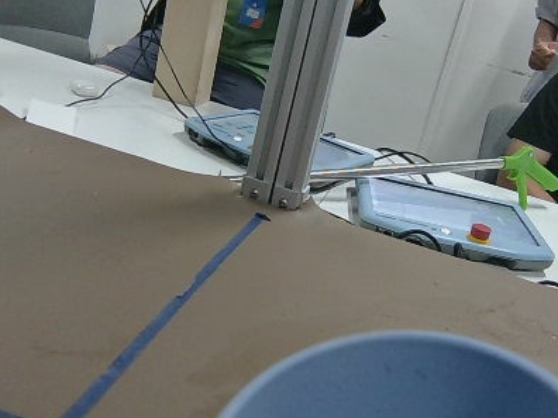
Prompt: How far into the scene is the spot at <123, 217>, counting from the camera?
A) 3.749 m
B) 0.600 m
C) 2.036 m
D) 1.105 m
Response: B) 0.600 m

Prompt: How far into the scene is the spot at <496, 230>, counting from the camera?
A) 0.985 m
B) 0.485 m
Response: A) 0.985 m

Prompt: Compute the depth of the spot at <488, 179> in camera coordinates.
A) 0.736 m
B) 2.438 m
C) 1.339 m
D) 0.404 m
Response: C) 1.339 m

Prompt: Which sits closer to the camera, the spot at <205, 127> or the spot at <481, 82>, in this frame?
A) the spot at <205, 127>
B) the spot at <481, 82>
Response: A) the spot at <205, 127>

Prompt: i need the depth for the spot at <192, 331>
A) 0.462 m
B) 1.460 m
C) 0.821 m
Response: A) 0.462 m

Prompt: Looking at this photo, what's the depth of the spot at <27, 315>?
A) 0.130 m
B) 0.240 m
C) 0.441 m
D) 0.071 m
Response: C) 0.441 m

